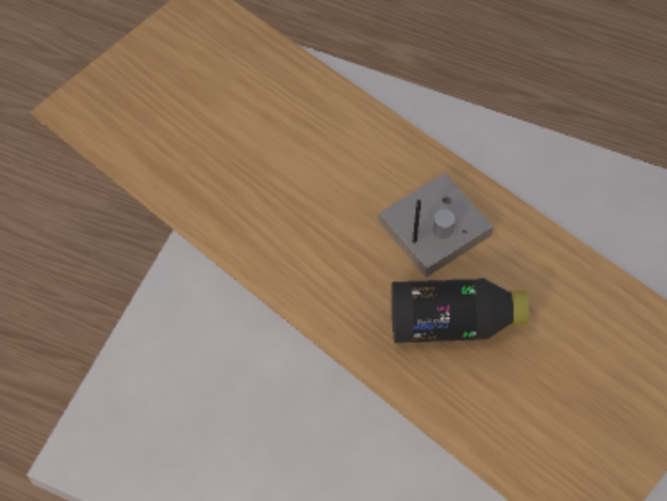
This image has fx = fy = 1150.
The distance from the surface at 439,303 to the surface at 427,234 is 9.5 cm.
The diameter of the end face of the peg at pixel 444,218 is 1.9 cm.
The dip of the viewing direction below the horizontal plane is 60°.
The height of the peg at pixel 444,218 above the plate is 2.0 cm.
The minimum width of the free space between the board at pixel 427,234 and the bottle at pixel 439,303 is 2.2 cm.
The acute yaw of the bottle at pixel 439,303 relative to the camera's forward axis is 88°.
